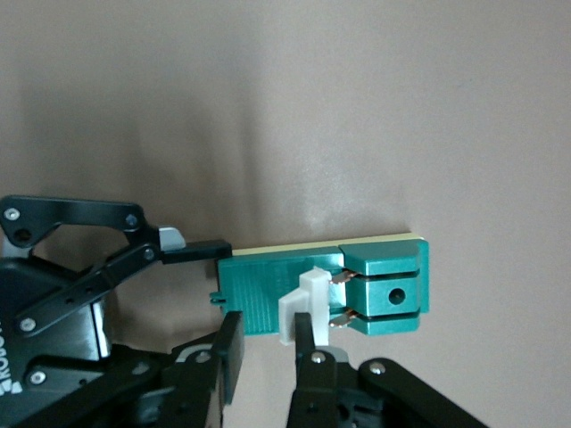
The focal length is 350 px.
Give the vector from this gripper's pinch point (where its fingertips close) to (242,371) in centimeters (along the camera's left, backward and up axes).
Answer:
(1.9, -6.0, -4.2)

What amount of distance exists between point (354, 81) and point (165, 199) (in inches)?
5.32

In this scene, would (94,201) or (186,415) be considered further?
(94,201)

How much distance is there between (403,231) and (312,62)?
119 millimetres

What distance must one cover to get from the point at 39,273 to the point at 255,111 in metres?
0.140

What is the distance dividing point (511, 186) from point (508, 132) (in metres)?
0.035

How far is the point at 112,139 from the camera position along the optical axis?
0.661 ft

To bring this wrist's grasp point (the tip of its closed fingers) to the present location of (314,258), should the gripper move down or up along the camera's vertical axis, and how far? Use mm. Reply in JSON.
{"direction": "up", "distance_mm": 36}

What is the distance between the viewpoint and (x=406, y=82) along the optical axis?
0.212 meters

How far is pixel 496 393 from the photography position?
0.796ft

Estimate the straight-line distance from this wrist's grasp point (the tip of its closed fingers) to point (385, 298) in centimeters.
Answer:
6.5

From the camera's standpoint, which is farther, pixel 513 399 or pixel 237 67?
pixel 513 399

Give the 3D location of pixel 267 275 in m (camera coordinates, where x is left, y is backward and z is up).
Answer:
(0.011, -0.188, -0.033)

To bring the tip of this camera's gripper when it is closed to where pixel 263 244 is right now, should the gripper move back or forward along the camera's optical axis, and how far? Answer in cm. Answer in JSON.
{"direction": "forward", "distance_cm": 5.2}

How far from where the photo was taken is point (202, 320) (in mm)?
217

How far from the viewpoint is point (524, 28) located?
0.214 metres

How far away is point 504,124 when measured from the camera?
0.220 m

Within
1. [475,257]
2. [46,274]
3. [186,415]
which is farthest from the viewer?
[475,257]

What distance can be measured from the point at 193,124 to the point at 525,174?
0.215m

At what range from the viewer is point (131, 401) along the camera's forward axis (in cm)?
10.2

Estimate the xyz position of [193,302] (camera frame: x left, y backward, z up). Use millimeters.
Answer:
(59, -215, -55)

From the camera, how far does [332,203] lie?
0.216 m

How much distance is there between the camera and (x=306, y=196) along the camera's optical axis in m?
0.215

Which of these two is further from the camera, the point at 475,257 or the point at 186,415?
the point at 475,257

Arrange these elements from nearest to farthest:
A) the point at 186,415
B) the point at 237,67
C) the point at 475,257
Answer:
1. the point at 186,415
2. the point at 237,67
3. the point at 475,257

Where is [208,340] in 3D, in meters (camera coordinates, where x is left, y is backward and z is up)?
(0.048, -0.208, -0.076)

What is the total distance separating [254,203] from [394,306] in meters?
0.099
